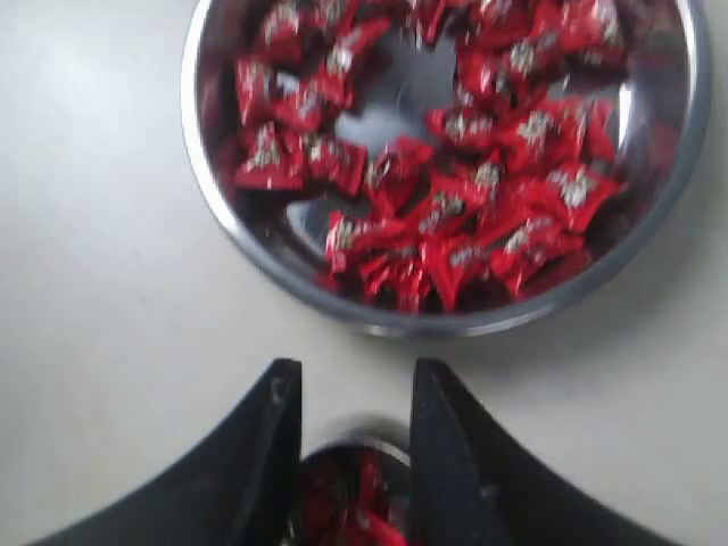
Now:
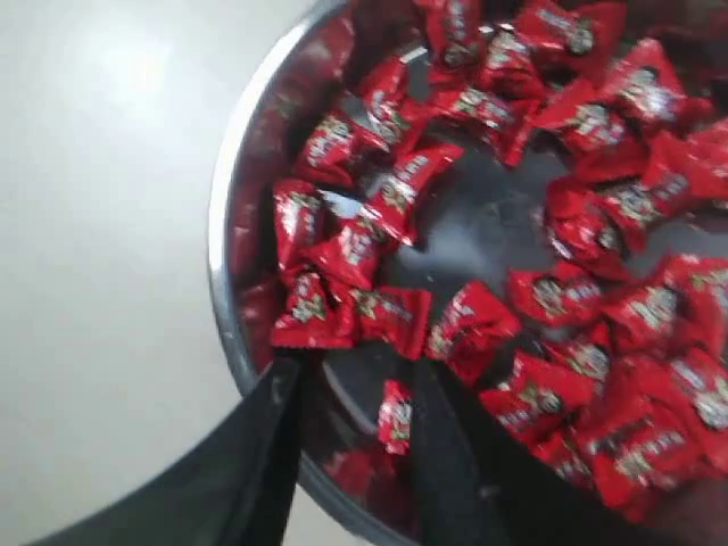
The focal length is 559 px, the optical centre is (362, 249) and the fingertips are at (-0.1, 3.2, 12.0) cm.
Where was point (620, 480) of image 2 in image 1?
[506, 259]
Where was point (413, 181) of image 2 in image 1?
[350, 52]
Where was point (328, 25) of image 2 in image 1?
out of view
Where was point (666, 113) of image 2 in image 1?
out of view
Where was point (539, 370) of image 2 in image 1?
[448, 185]
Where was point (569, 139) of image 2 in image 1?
[473, 13]
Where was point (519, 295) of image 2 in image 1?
[433, 130]
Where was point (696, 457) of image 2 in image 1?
[559, 230]
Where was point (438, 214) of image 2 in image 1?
[371, 83]
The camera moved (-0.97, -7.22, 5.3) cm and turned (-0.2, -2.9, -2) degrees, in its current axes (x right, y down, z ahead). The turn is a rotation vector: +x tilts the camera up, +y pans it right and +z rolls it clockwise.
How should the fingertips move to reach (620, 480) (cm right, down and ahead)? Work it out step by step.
In image 1: (506, 259)
Lens distortion: small
Without the rotation = (506, 259) rotated by (0.2, 2.9, 2) degrees = (536, 263)
Shift in y = 263 - 480 = -217 px
Pixels from centre = 263 - 249 = 14 px
Depth = (focal length * move down - pixels from centre * move ahead) / shift = (559 * (-7.22) - 14 * 5.3) / (-217) = (-4035.98 - 74.2) / (-217) = -4110.18 / (-217) = 18.9 cm
Right of the camera ~ 8.6 cm
Down from the camera ~ 7.7 cm
Offset = (right, down, depth) - fingertips = (8.6, 7.7, 18.9) - (-0.1, 3.2, 12.0) = (8.7, 4.5, 6.9) cm
Is that point where the fingertips would close? no
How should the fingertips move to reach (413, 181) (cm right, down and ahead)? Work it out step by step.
In image 1: (350, 52)
Lens distortion: small
Without the rotation = (350, 52) rotated by (0.2, 2.9, 2) degrees = (385, 50)
Shift in y = 50 - 181 = -131 px
Pixels from centre = 50 - 249 = -199 px
Depth = (focal length * move down - pixels from centre * move ahead) / shift = (559 * (-7.22) - (-199) * 5.3) / (-131) = (-4035.98 - (-1054.7)) / (-131) = -2981.28 / (-131) = 22.8 cm
Right of the camera = (x - centre x) * depth / focal length = (413 - 362) * 22.8 / 559 = 2.1 cm
Down from the camera = (y - centre y) * depth / focal length = (181 - 249) * 22.8 / 559 = -2.8 cm
Offset = (right, down, depth) - fingertips = (2.1, -2.8, 22.8) - (-0.1, 3.2, 12.0) = (2.2, -6.0, 10.8) cm
Is that point where the fingertips would close? no
